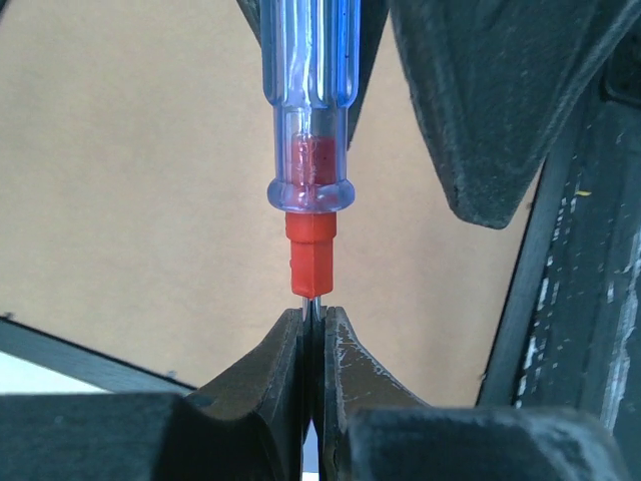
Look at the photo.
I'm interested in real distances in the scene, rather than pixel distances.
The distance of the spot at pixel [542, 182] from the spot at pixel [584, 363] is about thirteen centimetres.
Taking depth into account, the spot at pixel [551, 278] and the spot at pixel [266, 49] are twenty-eight centimetres apart.
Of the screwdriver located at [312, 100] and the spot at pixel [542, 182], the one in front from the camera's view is the screwdriver located at [312, 100].
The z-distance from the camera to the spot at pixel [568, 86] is seven centimetres.
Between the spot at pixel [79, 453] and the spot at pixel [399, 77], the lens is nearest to the spot at pixel [79, 453].
